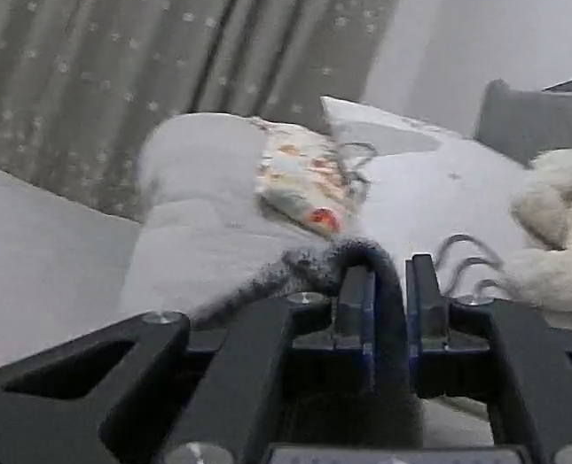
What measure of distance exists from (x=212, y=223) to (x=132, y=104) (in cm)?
183.8

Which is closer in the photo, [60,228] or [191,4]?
[60,228]

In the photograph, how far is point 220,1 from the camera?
2485 mm

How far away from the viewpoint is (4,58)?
239.1cm

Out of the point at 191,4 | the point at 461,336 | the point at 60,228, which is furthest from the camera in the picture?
the point at 191,4

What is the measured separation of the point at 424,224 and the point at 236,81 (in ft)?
6.178

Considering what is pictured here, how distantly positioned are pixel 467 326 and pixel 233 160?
83.8 cm

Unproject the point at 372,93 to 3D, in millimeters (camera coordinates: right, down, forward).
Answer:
(352, -571, 2678)

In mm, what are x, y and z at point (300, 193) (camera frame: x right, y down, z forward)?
(18, -49, 839)

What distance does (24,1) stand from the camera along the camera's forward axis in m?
2.369

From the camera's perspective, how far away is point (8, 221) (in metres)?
1.140

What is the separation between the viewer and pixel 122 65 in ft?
8.084

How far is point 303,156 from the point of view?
37.07 inches

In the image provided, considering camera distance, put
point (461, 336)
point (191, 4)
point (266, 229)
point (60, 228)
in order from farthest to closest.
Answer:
point (191, 4), point (60, 228), point (266, 229), point (461, 336)

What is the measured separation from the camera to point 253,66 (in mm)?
2536

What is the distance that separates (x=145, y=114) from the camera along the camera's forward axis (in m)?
2.507

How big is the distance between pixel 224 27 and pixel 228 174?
5.835ft

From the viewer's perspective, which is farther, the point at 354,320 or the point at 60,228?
the point at 60,228

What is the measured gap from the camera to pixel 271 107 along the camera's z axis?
259.7cm

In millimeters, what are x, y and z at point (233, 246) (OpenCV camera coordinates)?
(-60, 17, 756)

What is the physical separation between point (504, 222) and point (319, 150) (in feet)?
0.978

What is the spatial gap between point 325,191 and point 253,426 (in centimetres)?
78.4

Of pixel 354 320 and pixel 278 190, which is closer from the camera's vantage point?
pixel 354 320
